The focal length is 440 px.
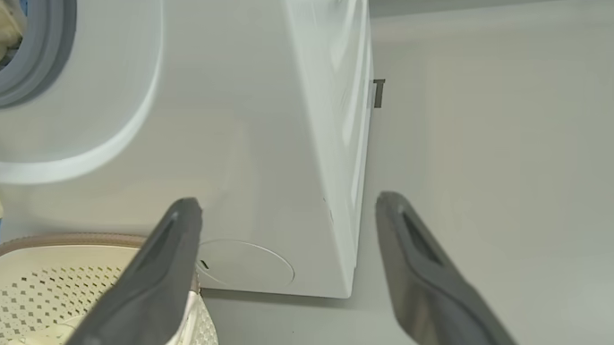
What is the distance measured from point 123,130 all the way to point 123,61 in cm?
6.7

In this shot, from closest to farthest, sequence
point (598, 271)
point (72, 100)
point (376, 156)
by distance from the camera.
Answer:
1. point (72, 100)
2. point (598, 271)
3. point (376, 156)

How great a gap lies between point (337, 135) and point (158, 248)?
32.0 cm

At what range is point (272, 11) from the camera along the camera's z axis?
0.799 ft

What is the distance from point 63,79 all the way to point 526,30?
0.792m

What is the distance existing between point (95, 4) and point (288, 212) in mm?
221

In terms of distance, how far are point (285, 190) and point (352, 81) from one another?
0.184 m

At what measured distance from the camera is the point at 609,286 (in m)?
0.492

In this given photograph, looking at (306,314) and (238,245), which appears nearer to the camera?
(238,245)

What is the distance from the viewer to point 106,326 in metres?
0.068

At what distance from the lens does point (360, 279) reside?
54.1cm

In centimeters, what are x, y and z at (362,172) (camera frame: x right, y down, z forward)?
(7.7, -0.1, 60.5)

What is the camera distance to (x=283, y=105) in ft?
0.971

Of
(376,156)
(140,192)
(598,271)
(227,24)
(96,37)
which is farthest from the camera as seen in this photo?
(376,156)

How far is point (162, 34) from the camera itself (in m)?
0.266

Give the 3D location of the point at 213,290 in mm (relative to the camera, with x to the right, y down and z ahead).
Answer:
(-118, 150, 561)

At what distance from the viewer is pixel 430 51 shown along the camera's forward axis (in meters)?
0.822

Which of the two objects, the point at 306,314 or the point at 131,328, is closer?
the point at 131,328

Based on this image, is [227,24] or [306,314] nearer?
[227,24]

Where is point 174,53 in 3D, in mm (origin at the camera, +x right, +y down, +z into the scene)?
(-84, -77, 276)

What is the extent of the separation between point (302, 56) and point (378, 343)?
0.342m

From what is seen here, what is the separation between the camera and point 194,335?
401 mm

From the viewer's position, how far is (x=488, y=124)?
67.9 centimetres
